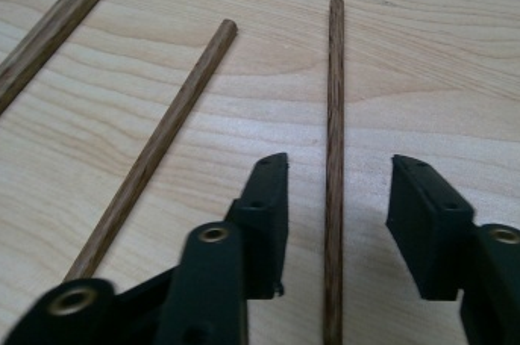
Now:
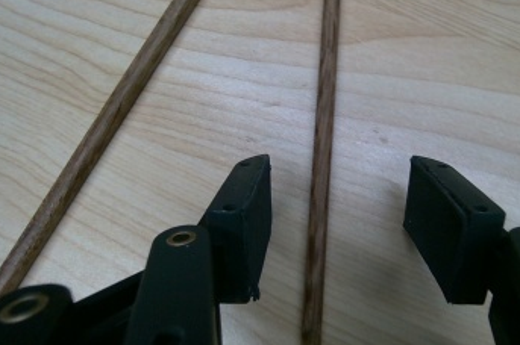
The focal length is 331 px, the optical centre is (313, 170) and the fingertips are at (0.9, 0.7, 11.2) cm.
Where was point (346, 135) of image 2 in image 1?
[356, 188]
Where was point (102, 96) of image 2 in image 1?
[128, 159]
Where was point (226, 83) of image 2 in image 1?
[242, 143]
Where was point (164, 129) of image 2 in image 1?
[185, 189]
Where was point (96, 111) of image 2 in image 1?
[123, 174]
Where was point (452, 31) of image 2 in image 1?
[449, 85]
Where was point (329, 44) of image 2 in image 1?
[335, 103]
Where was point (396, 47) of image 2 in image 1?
[398, 103]
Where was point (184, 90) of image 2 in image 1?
[203, 151]
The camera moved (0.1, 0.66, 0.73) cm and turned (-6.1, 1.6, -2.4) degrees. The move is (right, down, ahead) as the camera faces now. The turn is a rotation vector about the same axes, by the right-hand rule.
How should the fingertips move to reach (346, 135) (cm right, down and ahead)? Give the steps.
In image 1: (356, 188)
Lens distortion: small
Corrected for the turn = (356, 188) rotated by (6.1, -1.6, 2.4) degrees = (347, 154)
Parallax in y = 154 − 135 = 19 px
Pixels from centre = 154 − 170 = -16 px
Depth = (focal length × move down − pixels from centre × move ahead) ÷ parallax = (331 × 0.66 − (-16) × 0.73) ÷ 19 = (218.46 − (-11.68)) ÷ 19 = 230.14 ÷ 19 = 12.1 cm
Right of the camera = (x − centre x) × depth ÷ focal length = (346 − 313) × 12.1 ÷ 331 = 1.2 cm
Down from the camera = (y − centre y) × depth ÷ focal length = (135 − 170) × 12.1 ÷ 331 = -1.3 cm
Offset = (right, down, depth) − fingertips = (1.2, -1.3, 12.1) − (0.9, 0.7, 11.2) = (0.3, -2.0, 0.9) cm
Between the fingers? maybe
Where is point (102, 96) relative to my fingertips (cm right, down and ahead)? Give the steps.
In image 1: (128, 159)
Lens distortion: small, but the shift is too small to rely on once the turn is undone
Depth ≈ 12.6 cm
Right of the camera = (x − centre x) × depth ÷ focal length = (102 − 313) × 12.6 ÷ 331 = -8.0 cm
Down from the camera = (y − centre y) × depth ÷ focal length = (96 − 170) × 12.6 ÷ 331 = -2.8 cm
Offset = (right, down, depth) − fingertips = (-8.0, -2.8, 12.6) − (0.9, 0.7, 11.2) = (-8.9, -3.5, 1.4) cm
Between the fingers? no
